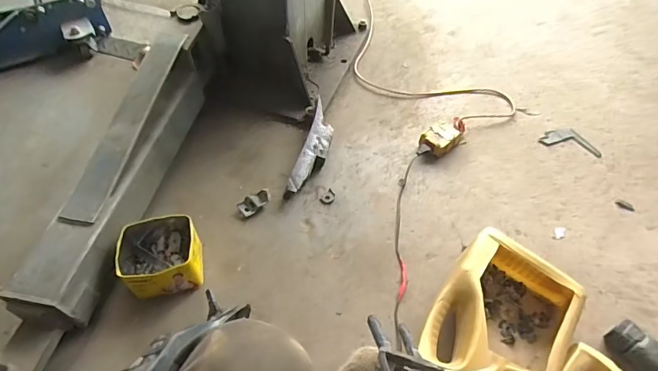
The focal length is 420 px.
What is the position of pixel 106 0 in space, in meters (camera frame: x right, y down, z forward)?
(-0.774, -0.642, 1.448)

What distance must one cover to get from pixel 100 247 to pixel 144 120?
0.898ft

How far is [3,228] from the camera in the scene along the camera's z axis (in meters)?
0.859

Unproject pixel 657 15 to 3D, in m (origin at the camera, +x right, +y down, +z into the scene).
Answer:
(1.126, -0.581, 1.428)

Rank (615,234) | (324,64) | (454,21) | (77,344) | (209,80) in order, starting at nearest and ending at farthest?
1. (77,344)
2. (615,234)
3. (209,80)
4. (324,64)
5. (454,21)

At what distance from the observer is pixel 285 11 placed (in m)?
0.999

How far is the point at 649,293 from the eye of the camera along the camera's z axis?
0.815m

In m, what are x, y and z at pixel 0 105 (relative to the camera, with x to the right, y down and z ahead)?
(-0.853, -0.208, 1.082)

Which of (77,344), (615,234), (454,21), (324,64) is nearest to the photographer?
(77,344)

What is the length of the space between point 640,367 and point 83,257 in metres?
0.959

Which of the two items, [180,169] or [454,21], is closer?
[180,169]

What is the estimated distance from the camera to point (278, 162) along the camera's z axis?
1011 mm

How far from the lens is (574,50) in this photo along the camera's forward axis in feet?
4.308

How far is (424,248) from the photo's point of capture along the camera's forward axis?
867mm

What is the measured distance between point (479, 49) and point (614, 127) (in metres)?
0.440

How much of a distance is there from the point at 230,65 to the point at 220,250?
1.671 feet

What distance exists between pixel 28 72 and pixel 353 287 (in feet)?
3.578

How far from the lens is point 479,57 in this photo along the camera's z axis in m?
1.277

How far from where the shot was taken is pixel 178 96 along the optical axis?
3.137 feet

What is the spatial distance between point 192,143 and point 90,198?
11.87 inches

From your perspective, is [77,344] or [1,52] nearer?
[77,344]

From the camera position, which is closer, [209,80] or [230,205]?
[230,205]

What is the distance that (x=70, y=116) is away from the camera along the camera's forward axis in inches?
42.32
